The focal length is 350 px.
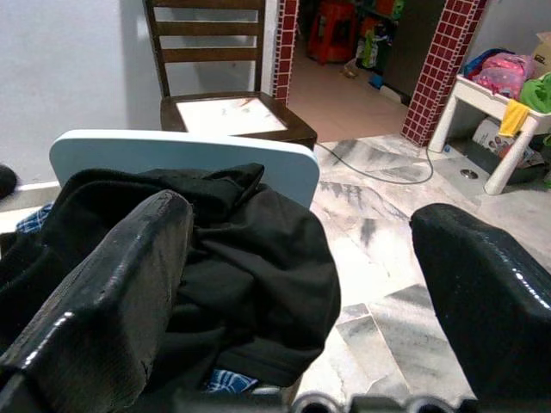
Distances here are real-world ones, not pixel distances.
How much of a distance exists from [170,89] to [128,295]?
1274 millimetres

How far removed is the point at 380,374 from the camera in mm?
901

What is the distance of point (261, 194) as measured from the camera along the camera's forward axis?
39.0 centimetres

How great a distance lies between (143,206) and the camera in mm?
86

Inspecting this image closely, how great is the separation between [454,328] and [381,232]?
1.30 meters

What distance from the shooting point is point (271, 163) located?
49.6 cm

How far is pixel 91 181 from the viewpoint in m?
0.32

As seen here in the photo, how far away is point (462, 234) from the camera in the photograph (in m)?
0.08

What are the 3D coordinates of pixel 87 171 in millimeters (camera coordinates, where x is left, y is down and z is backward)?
(170, -31, -315)

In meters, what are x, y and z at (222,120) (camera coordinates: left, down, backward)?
(0.153, -0.246, -1.013)

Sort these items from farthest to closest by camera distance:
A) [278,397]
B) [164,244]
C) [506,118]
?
[506,118]
[164,244]
[278,397]

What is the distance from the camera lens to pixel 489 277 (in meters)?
0.07

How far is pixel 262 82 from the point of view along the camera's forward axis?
4.244 ft

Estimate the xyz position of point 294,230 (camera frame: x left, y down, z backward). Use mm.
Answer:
(-21, 27, -375)

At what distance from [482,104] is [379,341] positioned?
1.20m

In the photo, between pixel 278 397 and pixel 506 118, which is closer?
pixel 278 397

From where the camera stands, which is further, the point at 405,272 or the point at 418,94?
the point at 418,94

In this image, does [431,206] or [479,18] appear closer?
[431,206]

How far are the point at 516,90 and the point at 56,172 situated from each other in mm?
1668

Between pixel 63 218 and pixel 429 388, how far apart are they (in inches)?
36.96

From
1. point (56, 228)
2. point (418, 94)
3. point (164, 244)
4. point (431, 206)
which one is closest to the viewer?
point (164, 244)

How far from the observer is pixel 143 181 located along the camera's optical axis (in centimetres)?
32.8

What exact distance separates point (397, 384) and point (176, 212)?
0.98 m
